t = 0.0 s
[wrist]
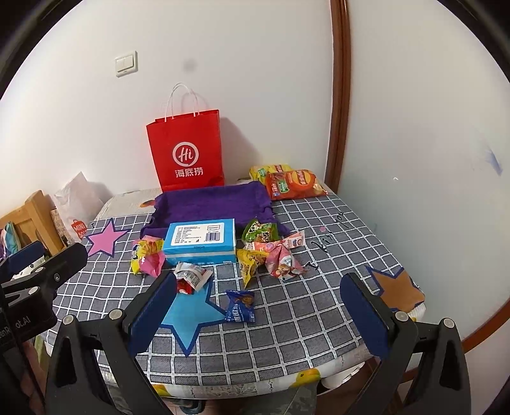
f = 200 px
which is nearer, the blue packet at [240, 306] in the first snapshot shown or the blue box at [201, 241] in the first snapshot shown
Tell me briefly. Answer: the blue packet
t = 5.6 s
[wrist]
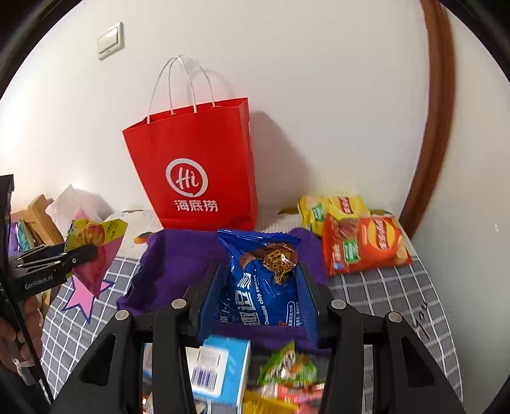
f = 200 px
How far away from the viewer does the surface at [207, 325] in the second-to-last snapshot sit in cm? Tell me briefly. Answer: 29.2 cm, roughly.
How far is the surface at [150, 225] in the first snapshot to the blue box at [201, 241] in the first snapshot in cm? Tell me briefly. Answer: Best guess: 17.9 cm.
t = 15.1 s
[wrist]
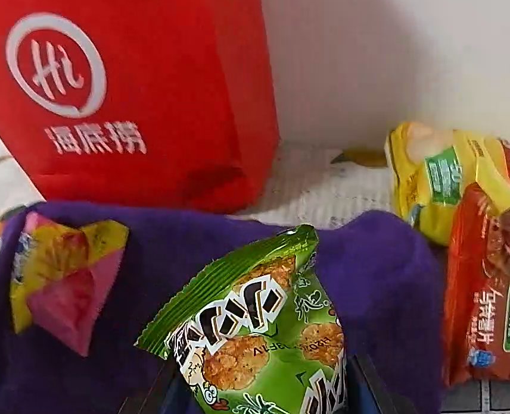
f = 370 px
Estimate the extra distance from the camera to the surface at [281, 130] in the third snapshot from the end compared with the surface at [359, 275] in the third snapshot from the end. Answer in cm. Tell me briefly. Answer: Around 34.0 cm deeper.
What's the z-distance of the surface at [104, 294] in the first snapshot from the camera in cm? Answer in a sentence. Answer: It's roughly 31.0 cm from the lens.
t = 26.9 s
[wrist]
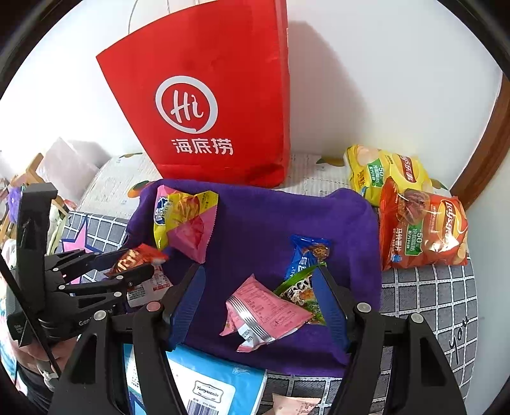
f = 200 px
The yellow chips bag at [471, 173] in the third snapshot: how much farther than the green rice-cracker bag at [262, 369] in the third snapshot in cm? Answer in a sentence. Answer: The yellow chips bag at [471, 173] in the third snapshot sits 14.4 cm further back.
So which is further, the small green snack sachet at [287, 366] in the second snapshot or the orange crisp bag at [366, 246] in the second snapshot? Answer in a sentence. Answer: The farther one is the orange crisp bag.
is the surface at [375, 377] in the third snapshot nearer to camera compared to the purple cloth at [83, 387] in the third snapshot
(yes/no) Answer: yes
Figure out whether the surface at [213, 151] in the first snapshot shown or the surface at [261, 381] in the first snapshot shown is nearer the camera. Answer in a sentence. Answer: The surface at [261, 381] in the first snapshot shown is nearer.
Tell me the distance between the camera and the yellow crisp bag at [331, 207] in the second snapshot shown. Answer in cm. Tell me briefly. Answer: Somewhere near 40.4 cm.
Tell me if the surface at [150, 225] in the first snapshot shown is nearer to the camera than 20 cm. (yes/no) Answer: no
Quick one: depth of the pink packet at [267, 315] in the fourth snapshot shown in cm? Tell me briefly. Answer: Maybe 15.5 cm.
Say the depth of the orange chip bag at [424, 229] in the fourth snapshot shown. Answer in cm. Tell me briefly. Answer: Depth: 19.0 cm.
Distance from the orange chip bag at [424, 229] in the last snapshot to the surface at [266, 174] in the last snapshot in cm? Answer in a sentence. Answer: It comes to 23.9 cm.
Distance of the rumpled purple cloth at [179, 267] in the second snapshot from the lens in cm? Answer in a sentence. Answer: It's roughly 36.3 cm from the lens.
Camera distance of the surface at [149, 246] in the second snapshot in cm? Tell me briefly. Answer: Depth: 37.2 cm.
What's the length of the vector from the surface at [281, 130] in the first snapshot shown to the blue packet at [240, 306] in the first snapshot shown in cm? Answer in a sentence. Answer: It's about 64.3 cm.
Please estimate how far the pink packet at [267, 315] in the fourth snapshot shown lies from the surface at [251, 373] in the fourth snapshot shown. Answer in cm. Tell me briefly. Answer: Around 5.7 cm.
